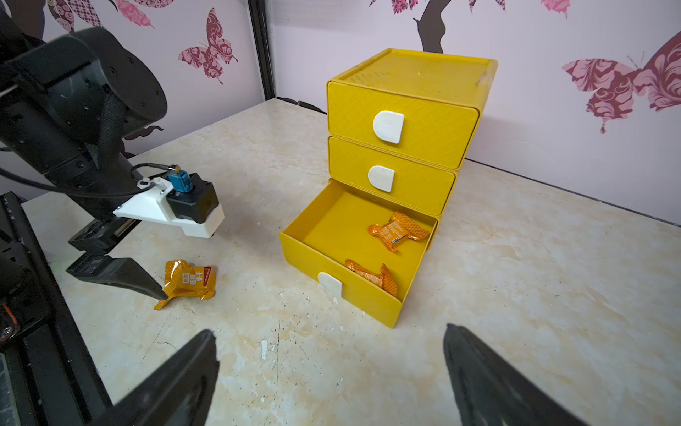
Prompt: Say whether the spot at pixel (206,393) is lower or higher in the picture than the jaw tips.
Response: lower

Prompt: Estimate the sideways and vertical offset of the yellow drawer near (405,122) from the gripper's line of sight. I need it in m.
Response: right 0.087 meters, then up 0.042 meters

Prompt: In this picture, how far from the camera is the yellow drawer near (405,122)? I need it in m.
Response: 0.293 meters

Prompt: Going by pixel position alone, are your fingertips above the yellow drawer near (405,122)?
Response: no

